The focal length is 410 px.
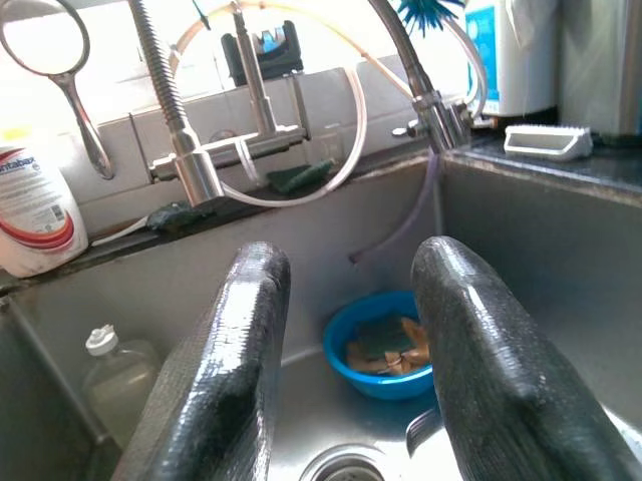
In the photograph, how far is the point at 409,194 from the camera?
1.682 feet

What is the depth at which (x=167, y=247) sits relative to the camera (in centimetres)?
44.1

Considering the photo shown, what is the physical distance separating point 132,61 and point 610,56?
0.505m

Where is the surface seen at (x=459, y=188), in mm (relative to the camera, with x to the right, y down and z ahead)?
(161, -60, 470)

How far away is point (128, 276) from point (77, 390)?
0.483 ft

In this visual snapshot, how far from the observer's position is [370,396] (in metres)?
0.449

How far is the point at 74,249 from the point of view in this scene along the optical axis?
42.6 centimetres

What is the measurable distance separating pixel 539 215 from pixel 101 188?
0.466 meters

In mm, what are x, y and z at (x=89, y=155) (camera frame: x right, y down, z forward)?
(-260, -93, 442)

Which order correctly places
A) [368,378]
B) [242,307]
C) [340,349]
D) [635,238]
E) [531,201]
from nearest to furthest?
[242,307] < [635,238] < [531,201] < [368,378] < [340,349]

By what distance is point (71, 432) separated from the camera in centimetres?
43.6

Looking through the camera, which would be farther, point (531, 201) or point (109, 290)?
point (109, 290)

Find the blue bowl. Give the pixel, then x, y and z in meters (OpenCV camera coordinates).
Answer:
(387, 347), at (0.077, 0.129, 0.478)

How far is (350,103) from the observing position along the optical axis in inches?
20.05

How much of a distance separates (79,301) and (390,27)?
1.347 feet

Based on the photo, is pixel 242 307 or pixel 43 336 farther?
pixel 43 336

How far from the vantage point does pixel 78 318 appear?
432 mm

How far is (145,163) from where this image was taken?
1.399 ft

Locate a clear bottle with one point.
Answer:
[114, 370]
